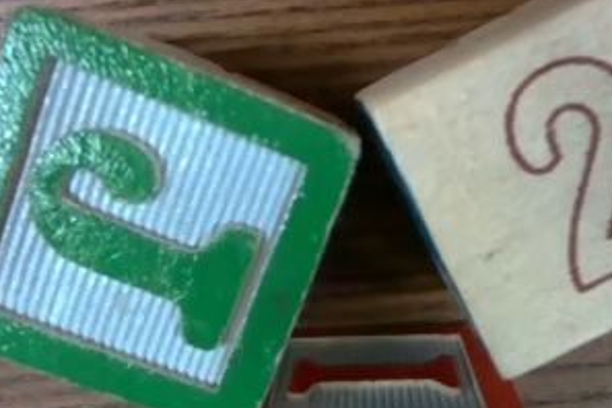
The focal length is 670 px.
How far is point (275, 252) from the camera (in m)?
0.058
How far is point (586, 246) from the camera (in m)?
0.061
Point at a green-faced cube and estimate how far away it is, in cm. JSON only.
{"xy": [159, 178], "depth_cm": 5.6}
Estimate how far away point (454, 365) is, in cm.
8.2
